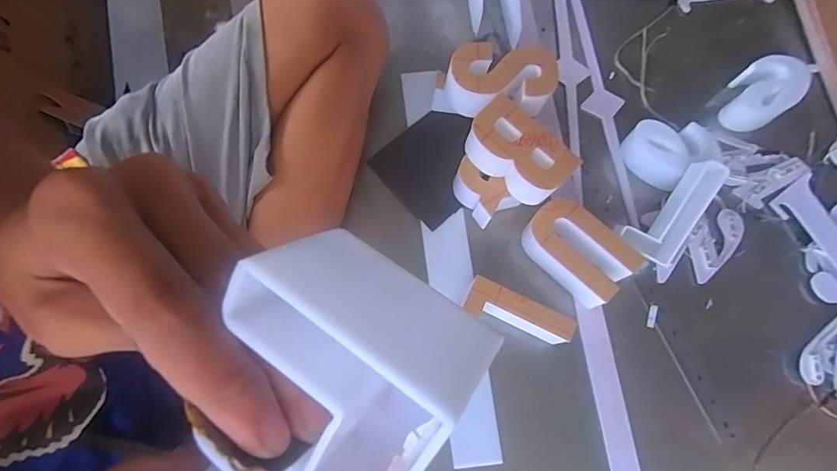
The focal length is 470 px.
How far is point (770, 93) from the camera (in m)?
0.53
